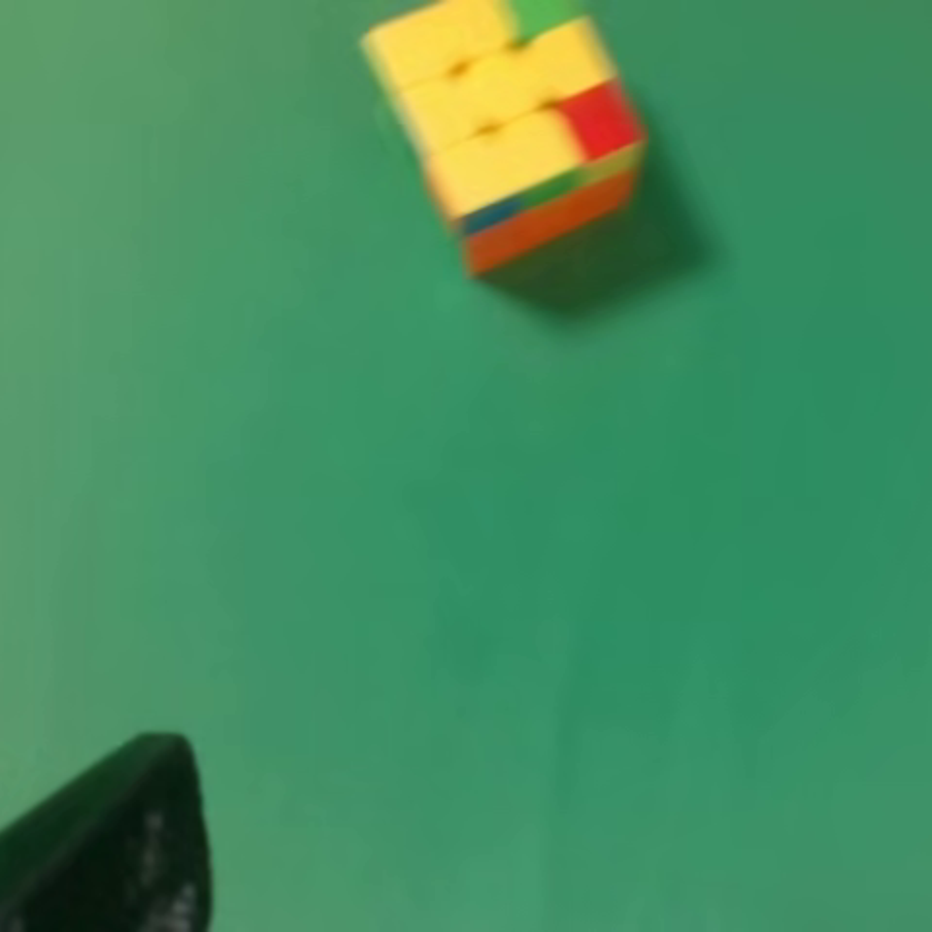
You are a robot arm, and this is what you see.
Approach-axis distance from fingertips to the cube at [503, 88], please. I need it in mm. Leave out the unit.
232
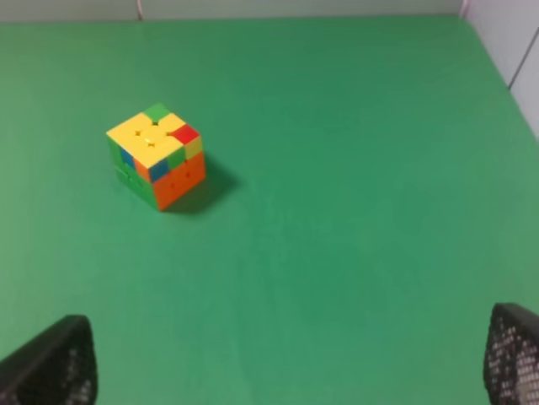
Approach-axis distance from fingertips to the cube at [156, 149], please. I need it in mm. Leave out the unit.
296
